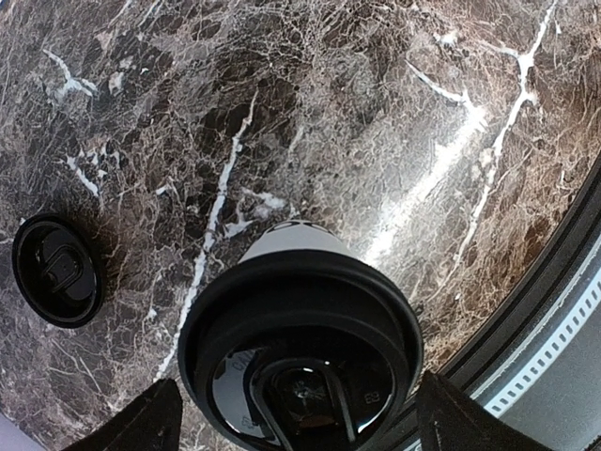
closer to camera (pixel 303,296 vs pixel 521,97):
pixel 303,296
closer one (the loose black lid at 56,271, the takeout coffee at 300,348):
takeout coffee
pixel 102,67 depth value (inches):
7
